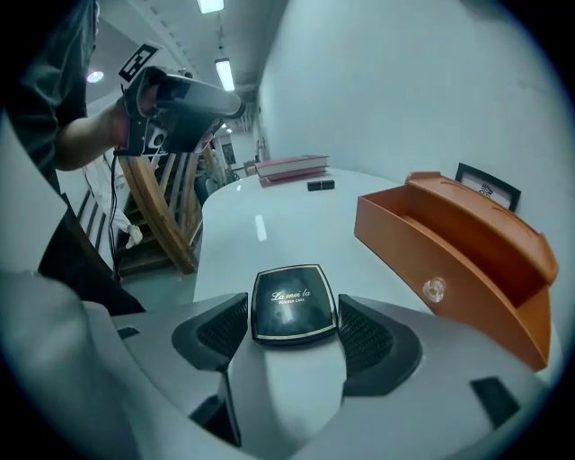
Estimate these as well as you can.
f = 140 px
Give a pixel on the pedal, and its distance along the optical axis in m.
Not in this picture.
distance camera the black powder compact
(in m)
Approx. 0.069 m.
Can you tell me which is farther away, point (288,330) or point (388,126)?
Point (388,126).
